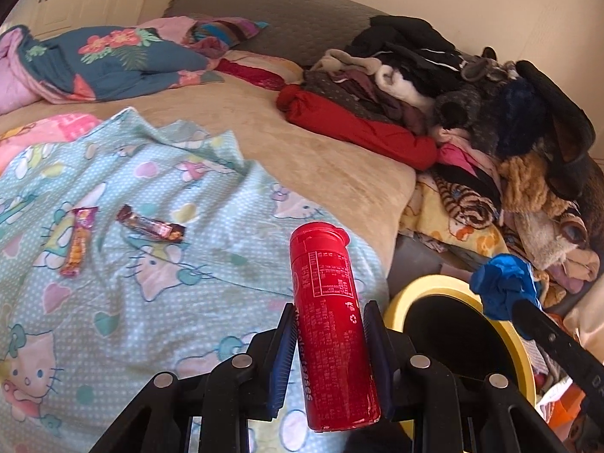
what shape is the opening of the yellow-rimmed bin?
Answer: round
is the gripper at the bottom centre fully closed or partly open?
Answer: partly open, around an object
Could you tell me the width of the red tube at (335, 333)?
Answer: Approximately 2.6 cm
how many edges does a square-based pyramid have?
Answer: 8
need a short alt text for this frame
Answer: Robot grippers at work in a cluttered room with a bed, a heap of clothes and a yellow-rimmed bin.
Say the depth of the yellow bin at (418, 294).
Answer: Approximately 31.8 cm
